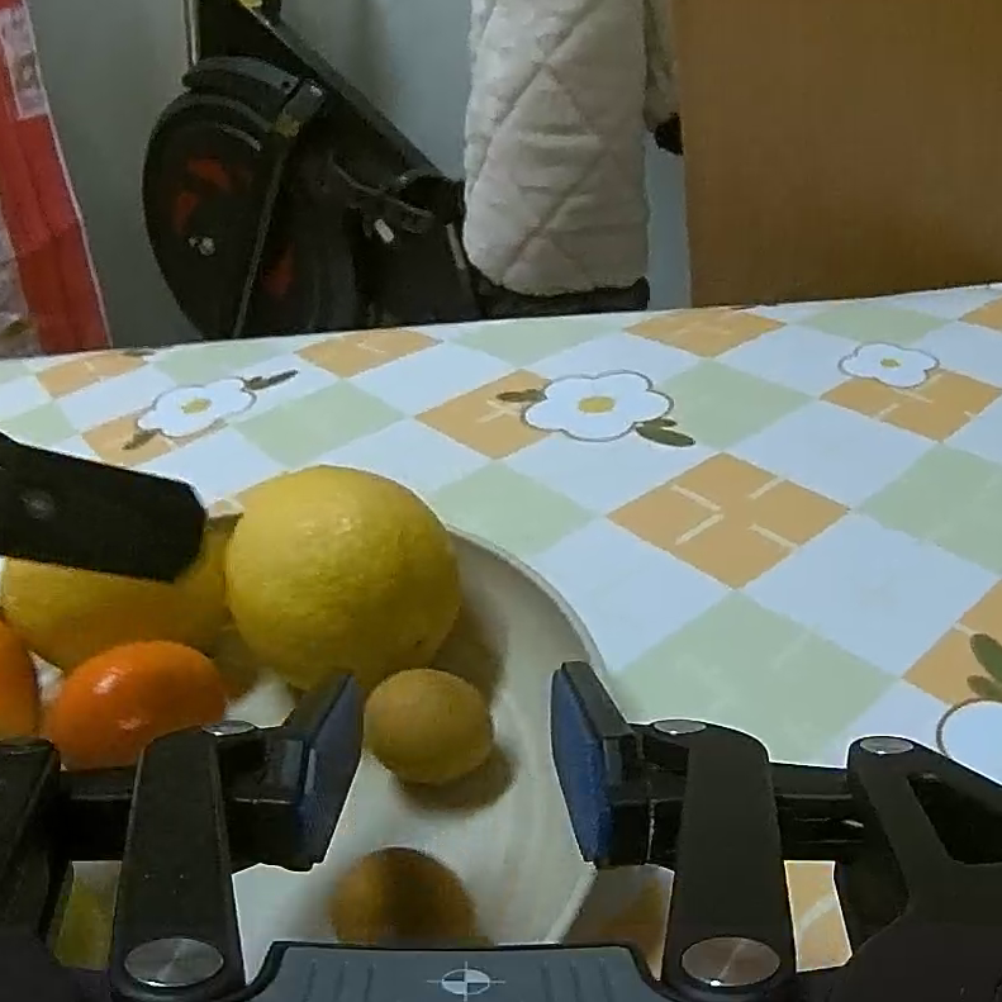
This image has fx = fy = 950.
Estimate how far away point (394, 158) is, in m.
1.081
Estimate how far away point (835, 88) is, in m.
0.468
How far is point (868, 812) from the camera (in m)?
0.079
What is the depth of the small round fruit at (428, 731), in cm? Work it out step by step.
Physical size ≈ 2.5 cm
Edges: (428, 669), (428, 784)
Size in the image = 784 − 669 = 115 px
Depth = focal length × physical size / size in the image = 950 × 2.5 / 115 = 20.7 cm
